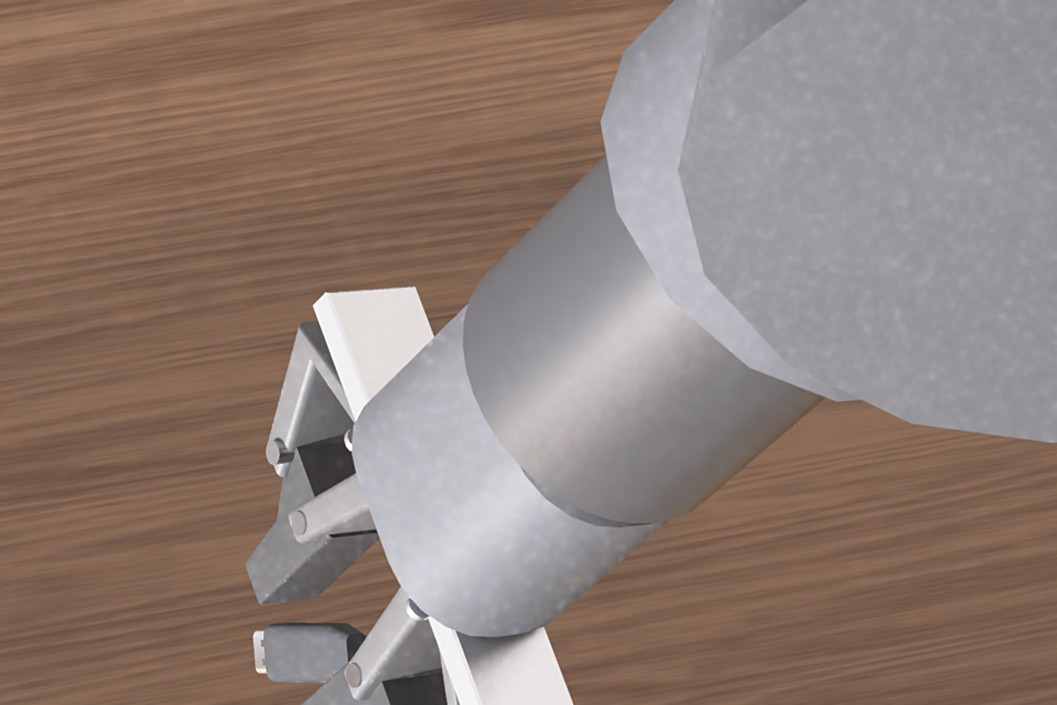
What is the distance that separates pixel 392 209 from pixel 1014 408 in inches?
66.98

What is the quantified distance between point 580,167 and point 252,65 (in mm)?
191

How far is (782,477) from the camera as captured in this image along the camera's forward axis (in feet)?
7.470

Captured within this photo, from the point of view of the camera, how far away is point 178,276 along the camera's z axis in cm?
236.9

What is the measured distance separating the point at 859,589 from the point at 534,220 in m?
0.293

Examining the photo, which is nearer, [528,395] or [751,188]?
[751,188]

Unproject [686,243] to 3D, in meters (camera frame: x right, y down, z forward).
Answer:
(0.025, -0.017, 0.734)

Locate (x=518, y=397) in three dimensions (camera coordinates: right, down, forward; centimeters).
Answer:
(-0.2, 0.8, 78.6)

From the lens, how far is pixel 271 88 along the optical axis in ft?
8.085

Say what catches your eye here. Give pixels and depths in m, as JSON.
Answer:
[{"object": "plug", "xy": [305, 650], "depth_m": 0.883}]

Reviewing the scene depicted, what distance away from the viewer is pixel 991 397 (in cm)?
70.9

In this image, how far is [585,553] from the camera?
81.1 centimetres

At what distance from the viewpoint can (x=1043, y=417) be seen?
2.330 ft

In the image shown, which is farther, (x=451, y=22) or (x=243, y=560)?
(x=451, y=22)

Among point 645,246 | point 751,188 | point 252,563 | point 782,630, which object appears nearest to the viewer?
point 751,188

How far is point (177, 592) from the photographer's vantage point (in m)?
2.225

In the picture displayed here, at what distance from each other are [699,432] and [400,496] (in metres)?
0.075

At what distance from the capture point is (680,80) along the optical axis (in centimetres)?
73.2
